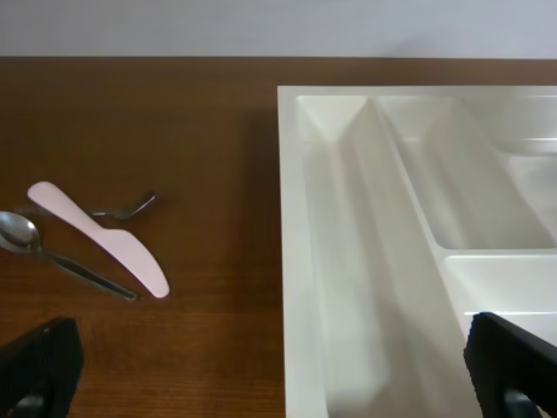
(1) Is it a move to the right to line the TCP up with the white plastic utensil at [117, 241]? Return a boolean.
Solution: false
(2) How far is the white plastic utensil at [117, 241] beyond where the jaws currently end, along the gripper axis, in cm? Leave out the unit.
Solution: 19.5
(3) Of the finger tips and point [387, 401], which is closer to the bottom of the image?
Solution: point [387, 401]
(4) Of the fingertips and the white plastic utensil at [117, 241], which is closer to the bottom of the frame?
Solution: the fingertips
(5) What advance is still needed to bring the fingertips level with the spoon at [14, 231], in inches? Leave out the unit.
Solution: 7.7
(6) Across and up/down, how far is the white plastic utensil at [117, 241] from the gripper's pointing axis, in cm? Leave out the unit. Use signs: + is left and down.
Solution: [12.3, 10.0]
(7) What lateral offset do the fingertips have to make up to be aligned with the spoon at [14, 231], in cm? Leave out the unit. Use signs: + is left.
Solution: 20.1
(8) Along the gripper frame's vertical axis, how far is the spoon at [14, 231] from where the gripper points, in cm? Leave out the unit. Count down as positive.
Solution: 9.1
